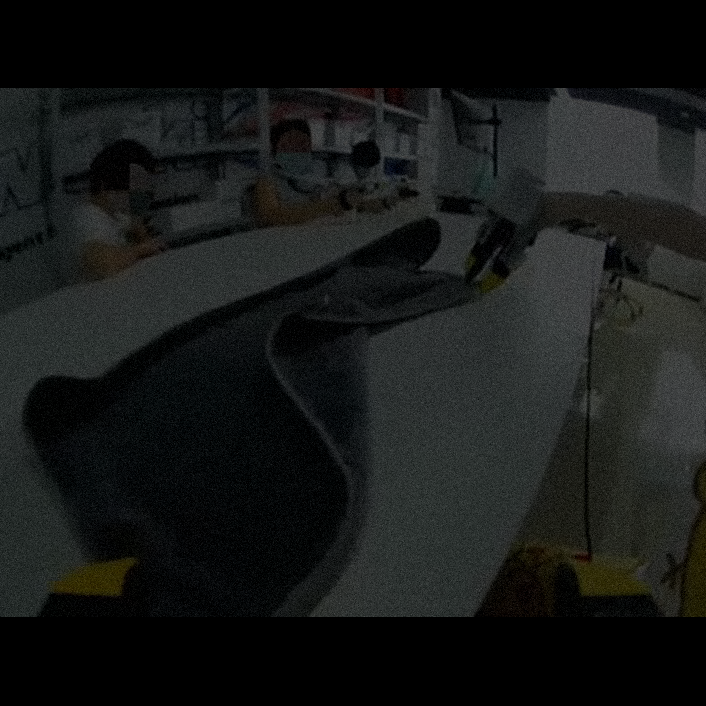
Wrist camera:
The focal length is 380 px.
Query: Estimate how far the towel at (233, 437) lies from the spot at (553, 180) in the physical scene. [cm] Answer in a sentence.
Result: Going straight from the spot at (553, 180) to the towel at (233, 437) covers 690.5 centimetres.
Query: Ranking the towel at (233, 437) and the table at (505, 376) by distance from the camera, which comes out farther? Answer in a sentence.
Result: When the towel at (233, 437) and the table at (505, 376) are compared by camera distance, the farther is the table.
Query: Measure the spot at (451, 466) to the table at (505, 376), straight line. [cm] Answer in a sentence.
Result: The spot at (451, 466) and the table at (505, 376) sit about 14.6 centimetres from each other.
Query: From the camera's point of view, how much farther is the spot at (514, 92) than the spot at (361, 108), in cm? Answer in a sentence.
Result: The additional distance from the camera to the spot at (514, 92), beyond the spot at (361, 108), is 106.0 centimetres.
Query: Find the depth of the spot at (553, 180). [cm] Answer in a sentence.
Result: Seen from the camera, the spot at (553, 180) lies at a depth of 537.1 centimetres.
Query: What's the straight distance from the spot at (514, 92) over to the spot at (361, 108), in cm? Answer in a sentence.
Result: The straight-line distance between the spot at (514, 92) and the spot at (361, 108) is 326.9 centimetres.
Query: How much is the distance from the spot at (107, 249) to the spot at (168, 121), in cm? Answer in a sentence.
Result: The estimated distance from the spot at (168, 121) to the spot at (107, 249) is 259.5 centimetres.
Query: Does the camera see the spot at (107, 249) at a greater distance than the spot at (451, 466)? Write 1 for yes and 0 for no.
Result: 1
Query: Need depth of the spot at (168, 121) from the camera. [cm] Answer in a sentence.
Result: The camera is separated from the spot at (168, 121) by 259.2 centimetres.
